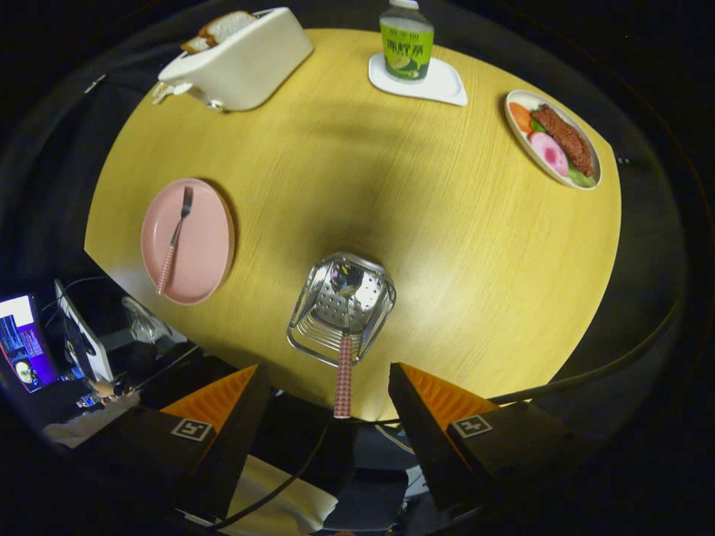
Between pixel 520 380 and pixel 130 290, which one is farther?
pixel 130 290

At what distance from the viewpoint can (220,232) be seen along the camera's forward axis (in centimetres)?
30.8

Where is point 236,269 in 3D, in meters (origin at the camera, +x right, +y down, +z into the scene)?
(-0.172, 0.002, 0.319)

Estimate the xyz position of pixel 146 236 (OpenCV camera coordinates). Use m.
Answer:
(-0.356, -0.069, 0.299)

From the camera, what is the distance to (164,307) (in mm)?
341

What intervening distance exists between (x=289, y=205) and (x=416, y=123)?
0.219m

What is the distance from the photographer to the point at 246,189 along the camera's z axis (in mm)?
305

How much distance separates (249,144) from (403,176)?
231mm

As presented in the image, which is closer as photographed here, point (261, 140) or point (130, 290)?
point (261, 140)

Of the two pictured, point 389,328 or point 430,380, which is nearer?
point 430,380

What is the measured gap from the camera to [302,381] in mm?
334

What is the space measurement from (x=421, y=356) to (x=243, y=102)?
1.608 ft

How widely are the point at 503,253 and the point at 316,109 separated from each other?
0.343m

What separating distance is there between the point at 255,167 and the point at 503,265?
37.1cm

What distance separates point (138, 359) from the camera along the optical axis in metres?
0.684

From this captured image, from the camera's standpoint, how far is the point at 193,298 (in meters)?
0.309

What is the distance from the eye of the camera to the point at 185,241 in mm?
316

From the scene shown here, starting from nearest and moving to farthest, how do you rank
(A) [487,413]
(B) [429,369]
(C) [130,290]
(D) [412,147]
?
(A) [487,413], (D) [412,147], (B) [429,369], (C) [130,290]

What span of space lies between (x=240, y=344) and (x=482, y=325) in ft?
1.171

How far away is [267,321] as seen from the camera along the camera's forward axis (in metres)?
0.325

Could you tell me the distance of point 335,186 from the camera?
0.294 m

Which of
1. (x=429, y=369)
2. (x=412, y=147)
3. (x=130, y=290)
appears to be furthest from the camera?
(x=130, y=290)

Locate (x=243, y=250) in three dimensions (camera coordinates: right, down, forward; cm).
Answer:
(-15.9, -3.0, 31.6)
